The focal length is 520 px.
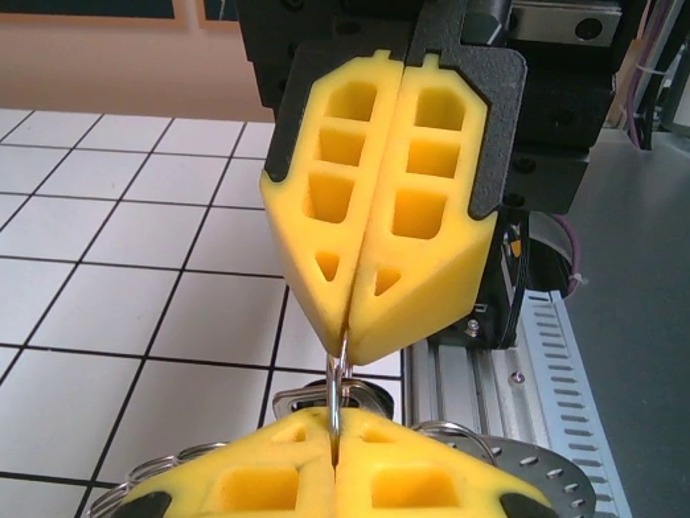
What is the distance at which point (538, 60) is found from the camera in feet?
0.462

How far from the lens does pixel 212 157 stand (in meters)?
0.621

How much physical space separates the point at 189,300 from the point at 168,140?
0.286 meters

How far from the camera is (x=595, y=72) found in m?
0.139

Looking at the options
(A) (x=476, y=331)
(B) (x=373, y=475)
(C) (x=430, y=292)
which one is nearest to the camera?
(B) (x=373, y=475)

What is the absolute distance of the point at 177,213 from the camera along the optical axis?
539 mm

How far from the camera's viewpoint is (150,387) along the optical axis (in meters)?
0.382

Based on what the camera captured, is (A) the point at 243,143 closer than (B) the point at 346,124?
No

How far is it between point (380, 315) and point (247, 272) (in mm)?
386

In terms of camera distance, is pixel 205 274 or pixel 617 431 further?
pixel 205 274

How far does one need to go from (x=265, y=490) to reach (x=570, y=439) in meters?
0.348

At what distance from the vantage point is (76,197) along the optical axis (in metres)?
0.552

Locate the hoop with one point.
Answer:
(335,405)

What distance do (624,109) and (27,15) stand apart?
809 millimetres

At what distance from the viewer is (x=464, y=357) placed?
415 millimetres

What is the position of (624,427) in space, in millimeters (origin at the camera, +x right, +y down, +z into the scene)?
(196, 118, 376)

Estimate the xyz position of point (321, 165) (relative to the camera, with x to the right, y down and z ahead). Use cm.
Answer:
(-0.5, -2.0, 11.3)

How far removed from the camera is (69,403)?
1.210ft
